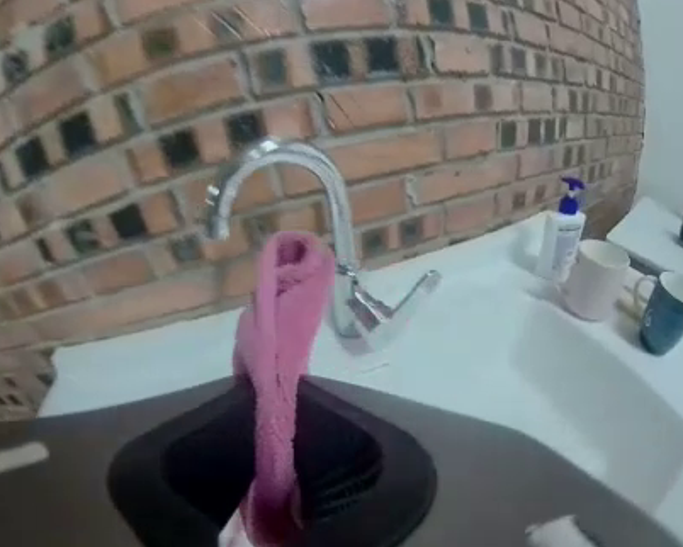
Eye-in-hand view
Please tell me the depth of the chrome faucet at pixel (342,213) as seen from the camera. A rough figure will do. 26 cm
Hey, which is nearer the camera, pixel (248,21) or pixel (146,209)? pixel (248,21)
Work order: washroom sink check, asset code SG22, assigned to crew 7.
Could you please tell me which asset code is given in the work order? The asset code given in the work order is SG22.
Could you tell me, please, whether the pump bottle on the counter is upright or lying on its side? It is upright.
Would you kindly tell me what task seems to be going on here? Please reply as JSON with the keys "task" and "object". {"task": "holding or moving a cloth near a sink, perhaps for cleaning", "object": "pink cloth"}
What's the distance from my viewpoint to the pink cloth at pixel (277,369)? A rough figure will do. 9 cm
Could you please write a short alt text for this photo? A pink cloth is held up in front of a curved tap at a white sink, with a brick-patterned wall behind.
